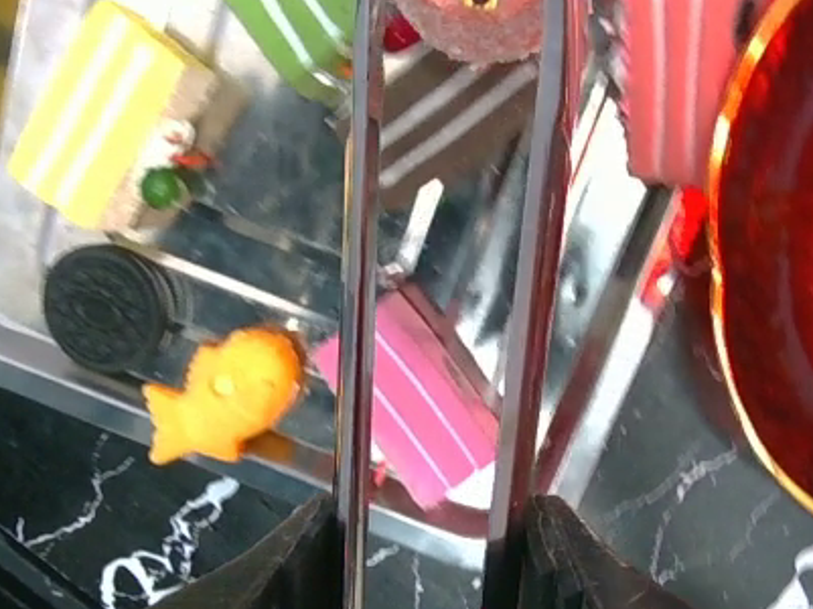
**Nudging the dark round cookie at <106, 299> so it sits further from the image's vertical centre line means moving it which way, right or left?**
left

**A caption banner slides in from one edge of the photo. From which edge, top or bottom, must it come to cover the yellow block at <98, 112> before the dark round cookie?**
top

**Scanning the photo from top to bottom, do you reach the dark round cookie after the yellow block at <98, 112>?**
yes

